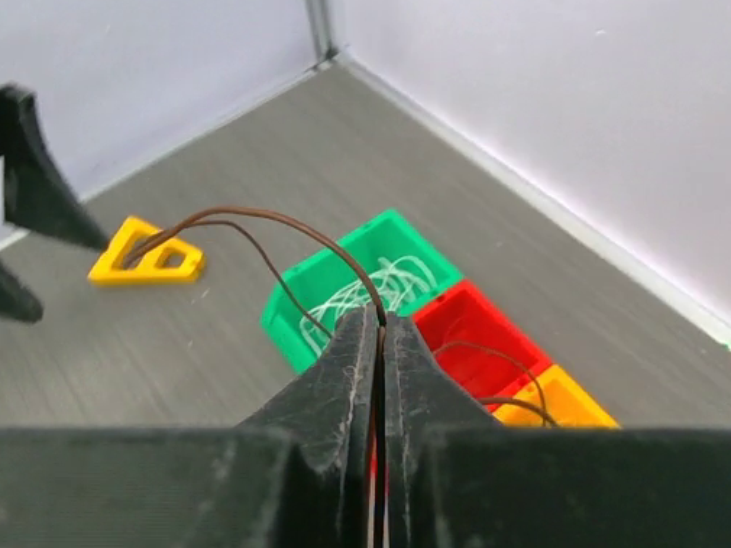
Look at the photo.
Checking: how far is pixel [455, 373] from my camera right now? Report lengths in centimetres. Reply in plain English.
The estimated depth of pixel [455, 373] from the camera is 63.6 centimetres.
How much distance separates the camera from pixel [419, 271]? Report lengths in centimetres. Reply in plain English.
The camera sees pixel [419, 271] at a depth of 67.7 centimetres.
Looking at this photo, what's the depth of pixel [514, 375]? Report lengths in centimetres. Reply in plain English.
Pixel [514, 375] sits 61.4 centimetres from the camera.
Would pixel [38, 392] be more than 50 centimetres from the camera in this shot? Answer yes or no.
yes
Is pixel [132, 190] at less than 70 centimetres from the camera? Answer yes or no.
no
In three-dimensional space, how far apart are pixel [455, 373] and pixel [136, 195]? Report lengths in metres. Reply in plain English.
The vector from pixel [455, 373] to pixel [136, 195] has a length of 0.495 metres.
